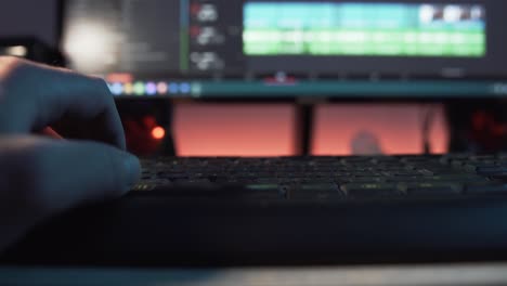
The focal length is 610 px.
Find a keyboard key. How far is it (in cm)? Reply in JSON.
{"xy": [371, 190], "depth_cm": 22.5}
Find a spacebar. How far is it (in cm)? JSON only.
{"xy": [207, 191], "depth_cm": 23.4}
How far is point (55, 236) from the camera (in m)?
0.196
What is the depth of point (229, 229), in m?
0.201
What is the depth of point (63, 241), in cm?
19.5
